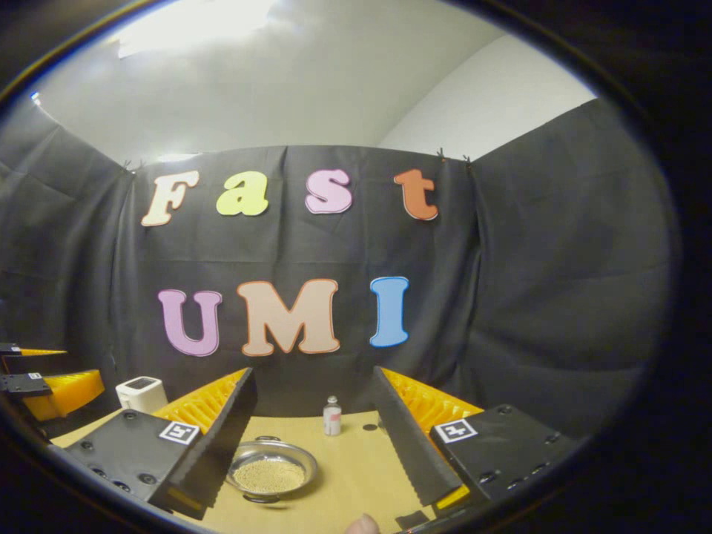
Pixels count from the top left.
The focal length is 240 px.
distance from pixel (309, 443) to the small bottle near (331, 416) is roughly 147 millimetres
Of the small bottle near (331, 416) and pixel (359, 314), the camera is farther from pixel (359, 314).
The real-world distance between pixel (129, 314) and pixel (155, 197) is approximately 582 millimetres.
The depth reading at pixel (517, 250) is 832 millimetres.
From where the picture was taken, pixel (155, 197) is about 706 millimetres away.
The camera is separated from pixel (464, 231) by 1062 millimetres.
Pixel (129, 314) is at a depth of 609 millimetres.
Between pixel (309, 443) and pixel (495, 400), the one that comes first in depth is pixel (309, 443).
